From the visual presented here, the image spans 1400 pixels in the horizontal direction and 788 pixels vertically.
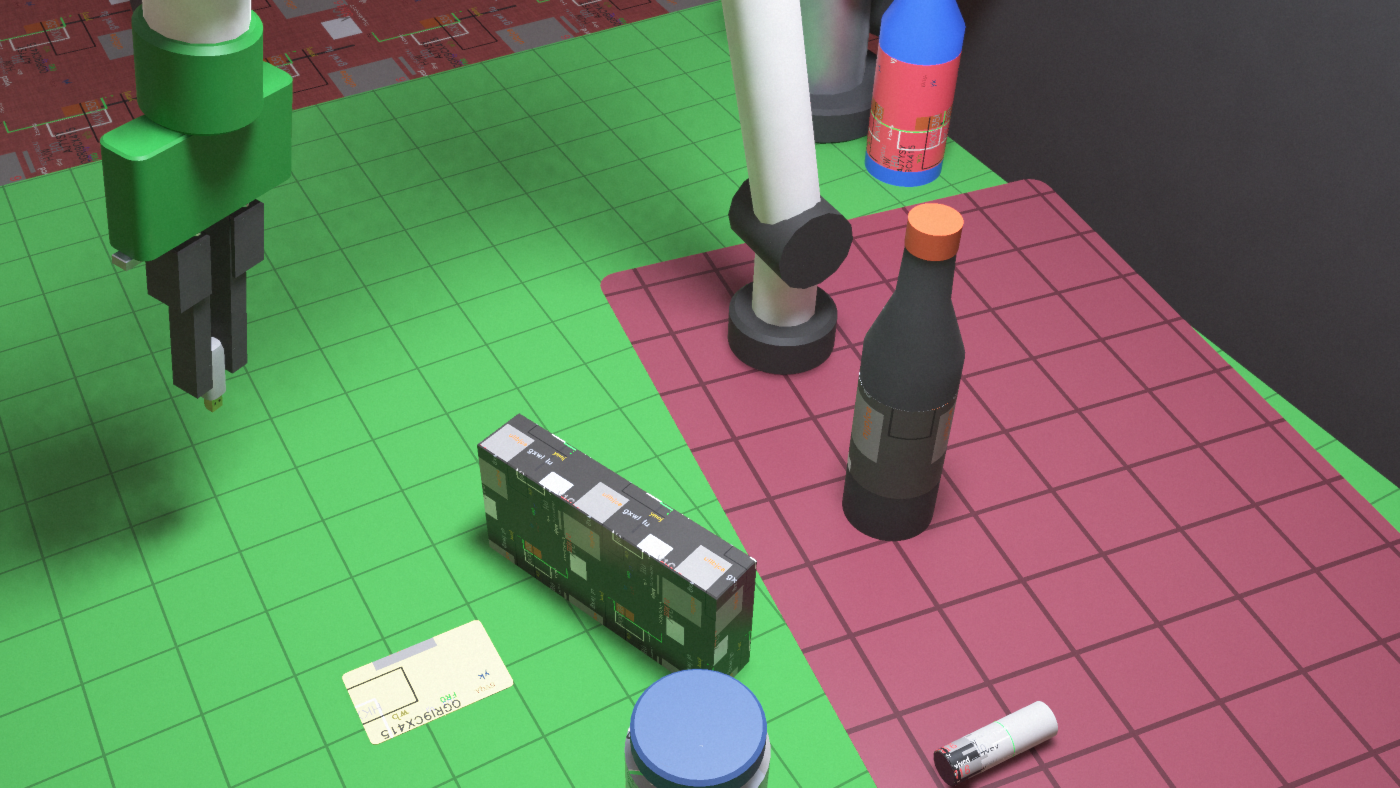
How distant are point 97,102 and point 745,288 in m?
1.824

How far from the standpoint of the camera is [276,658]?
81.3 cm

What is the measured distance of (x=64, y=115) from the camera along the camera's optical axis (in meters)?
2.388

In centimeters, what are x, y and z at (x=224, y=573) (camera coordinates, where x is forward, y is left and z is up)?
(85.9, 29.5, -11.1)

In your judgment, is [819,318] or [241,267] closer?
[241,267]

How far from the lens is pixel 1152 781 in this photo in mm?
765

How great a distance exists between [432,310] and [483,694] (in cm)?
35.4

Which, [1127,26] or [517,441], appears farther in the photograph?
[1127,26]

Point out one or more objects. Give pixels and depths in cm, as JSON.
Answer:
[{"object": "battery", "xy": [995, 743], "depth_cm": 75.7}, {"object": "box", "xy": [617, 551], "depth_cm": 77.6}]

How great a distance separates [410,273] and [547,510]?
0.350 m

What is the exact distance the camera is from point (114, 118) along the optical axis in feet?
7.822

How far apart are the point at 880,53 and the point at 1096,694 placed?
1.833 ft

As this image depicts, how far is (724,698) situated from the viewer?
0.627 meters

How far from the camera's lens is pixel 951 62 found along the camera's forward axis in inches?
43.74

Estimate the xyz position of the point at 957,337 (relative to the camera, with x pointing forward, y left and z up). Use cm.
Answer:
(79.8, -14.8, 3.3)

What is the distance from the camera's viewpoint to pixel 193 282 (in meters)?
0.707

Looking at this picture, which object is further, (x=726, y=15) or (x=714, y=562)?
(x=726, y=15)

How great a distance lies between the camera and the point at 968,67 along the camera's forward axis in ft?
5.221
